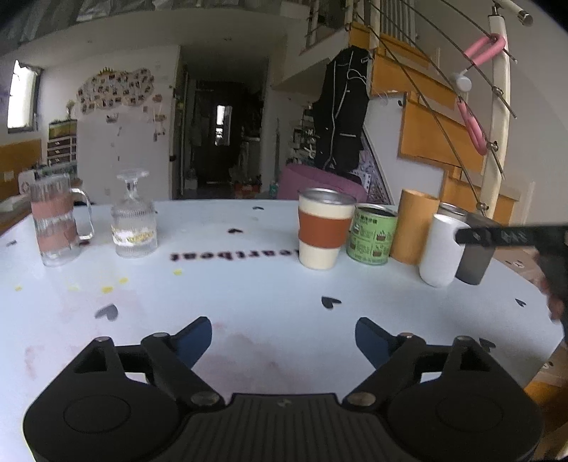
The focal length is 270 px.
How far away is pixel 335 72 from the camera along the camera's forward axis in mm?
1058

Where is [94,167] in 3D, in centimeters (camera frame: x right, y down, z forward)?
(-197.2, -95.9, 214.0)

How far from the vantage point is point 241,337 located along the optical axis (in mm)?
231

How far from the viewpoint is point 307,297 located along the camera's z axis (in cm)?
29.9

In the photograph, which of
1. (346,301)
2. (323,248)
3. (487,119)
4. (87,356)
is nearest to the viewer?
(87,356)

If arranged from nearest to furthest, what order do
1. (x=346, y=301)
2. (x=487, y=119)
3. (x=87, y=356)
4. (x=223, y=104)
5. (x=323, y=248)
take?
1. (x=87, y=356)
2. (x=346, y=301)
3. (x=323, y=248)
4. (x=487, y=119)
5. (x=223, y=104)

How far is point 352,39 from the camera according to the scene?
36.09 inches

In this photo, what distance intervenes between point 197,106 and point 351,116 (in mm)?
3643

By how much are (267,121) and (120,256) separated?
8.599 feet

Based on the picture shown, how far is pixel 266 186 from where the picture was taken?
2.80 m

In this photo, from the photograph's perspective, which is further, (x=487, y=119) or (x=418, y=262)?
(x=487, y=119)

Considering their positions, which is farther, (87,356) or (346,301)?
(346,301)

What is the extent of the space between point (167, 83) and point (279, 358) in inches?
111.35

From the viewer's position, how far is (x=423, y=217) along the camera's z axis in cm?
37.5

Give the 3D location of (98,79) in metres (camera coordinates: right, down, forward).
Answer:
(-1.884, -1.838, 1.728)

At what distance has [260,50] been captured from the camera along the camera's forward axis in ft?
7.07

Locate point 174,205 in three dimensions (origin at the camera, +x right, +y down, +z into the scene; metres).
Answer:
(-0.256, -0.127, 0.582)

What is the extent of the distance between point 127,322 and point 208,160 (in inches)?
170.62

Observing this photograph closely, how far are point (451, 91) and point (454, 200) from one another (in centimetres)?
81.7

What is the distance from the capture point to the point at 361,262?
15.71 inches

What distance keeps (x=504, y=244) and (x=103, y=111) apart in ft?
10.04

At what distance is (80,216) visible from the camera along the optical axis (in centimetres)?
46.4
